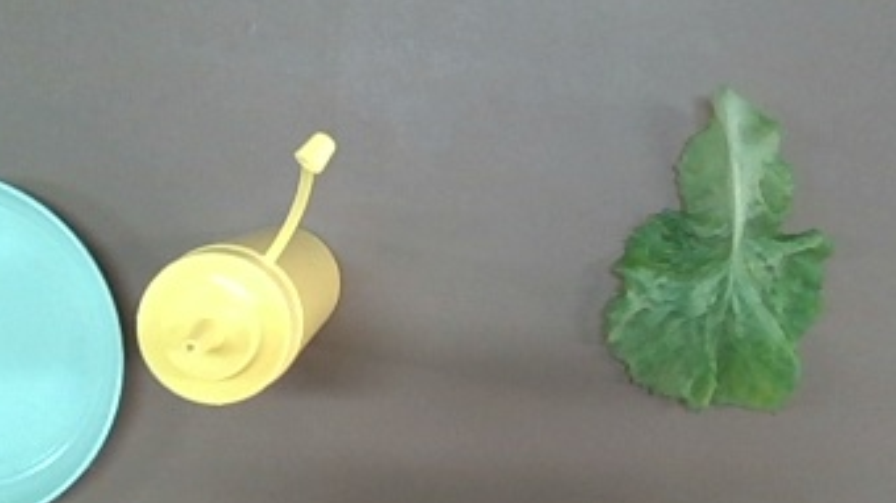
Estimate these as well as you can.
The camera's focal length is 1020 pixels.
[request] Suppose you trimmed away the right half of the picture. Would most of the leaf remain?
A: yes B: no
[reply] B: no
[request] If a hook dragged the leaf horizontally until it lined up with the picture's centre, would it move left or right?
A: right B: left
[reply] B: left
